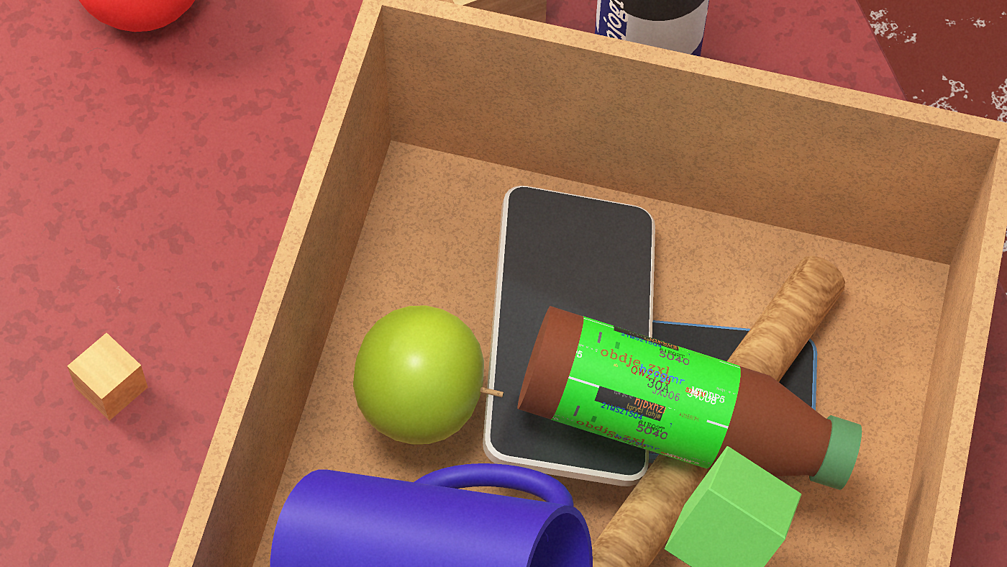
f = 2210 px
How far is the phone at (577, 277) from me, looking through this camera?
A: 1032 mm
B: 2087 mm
A
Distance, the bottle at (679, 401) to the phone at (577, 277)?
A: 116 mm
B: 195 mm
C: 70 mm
A
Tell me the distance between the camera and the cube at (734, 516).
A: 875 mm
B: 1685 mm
A
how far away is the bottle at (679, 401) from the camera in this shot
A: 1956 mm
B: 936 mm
B
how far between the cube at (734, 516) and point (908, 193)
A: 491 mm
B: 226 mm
B
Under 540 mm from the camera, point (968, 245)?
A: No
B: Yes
A
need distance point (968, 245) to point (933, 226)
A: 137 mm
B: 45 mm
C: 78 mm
B
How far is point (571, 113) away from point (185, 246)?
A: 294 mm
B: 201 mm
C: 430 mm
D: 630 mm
B
